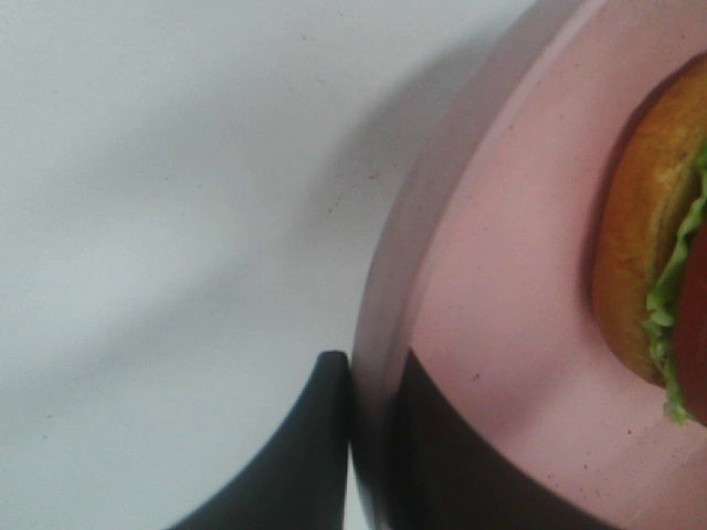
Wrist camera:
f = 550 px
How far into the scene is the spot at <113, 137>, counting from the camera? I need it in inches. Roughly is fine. 7
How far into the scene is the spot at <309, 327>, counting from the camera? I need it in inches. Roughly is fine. 9
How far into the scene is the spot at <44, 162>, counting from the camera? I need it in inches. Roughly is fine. 6
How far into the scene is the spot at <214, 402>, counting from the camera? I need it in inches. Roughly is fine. 8
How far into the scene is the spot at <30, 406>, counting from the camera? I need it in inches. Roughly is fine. 7
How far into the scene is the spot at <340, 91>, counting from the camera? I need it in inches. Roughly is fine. 8
